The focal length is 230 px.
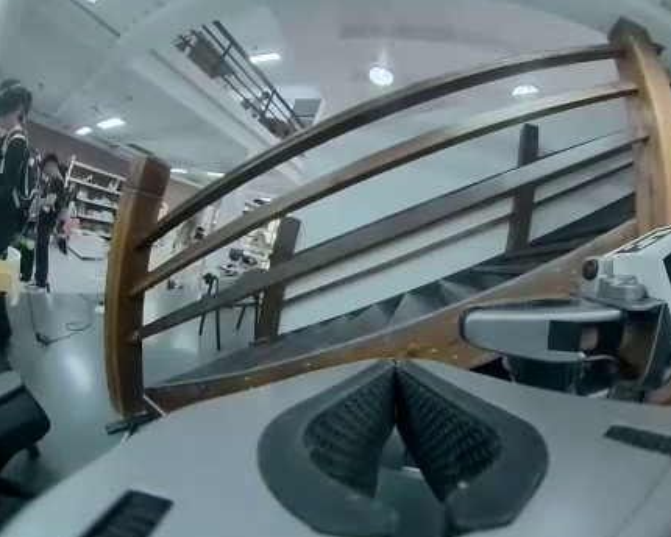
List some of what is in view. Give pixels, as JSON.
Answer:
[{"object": "stair rail", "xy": [362, 160]}]

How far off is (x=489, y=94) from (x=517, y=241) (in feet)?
5.612

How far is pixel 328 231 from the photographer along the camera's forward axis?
8.076 ft

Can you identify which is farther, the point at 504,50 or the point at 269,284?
the point at 504,50

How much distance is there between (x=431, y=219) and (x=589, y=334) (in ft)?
1.758

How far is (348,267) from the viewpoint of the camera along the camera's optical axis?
2318 mm

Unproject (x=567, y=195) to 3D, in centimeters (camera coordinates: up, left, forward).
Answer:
(61.7, -197.3, 135.3)

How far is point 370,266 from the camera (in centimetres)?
220.3

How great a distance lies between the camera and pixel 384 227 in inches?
25.01

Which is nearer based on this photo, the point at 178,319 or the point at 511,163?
the point at 178,319

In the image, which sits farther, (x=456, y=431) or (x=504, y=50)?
(x=504, y=50)

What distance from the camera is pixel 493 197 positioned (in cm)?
51.3

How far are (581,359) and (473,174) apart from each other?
7.562 feet

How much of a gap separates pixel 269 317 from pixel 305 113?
10.133ft

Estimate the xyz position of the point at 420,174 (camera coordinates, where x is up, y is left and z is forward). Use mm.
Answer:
(944, -817, 2109)

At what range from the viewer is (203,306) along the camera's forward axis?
88.2cm

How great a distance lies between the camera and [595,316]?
0.270ft

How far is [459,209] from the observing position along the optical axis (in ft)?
1.808
